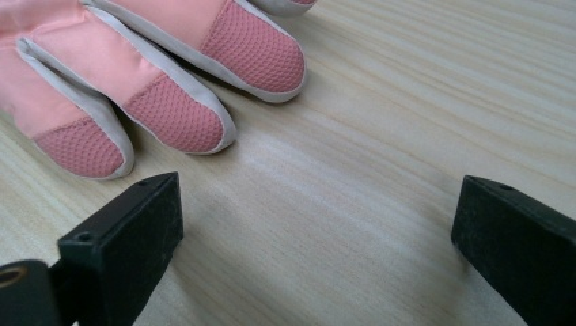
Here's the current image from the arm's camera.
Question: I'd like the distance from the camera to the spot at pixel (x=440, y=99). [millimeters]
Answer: 125mm.

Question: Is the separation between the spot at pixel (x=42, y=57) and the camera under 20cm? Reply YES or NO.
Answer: YES.

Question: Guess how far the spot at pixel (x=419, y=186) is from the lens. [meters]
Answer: 0.107m.

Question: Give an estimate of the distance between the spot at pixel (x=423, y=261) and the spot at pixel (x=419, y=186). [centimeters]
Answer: 2.6cm.

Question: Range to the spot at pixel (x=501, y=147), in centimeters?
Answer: 11.4cm.

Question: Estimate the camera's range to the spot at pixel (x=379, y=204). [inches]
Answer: 4.1in.

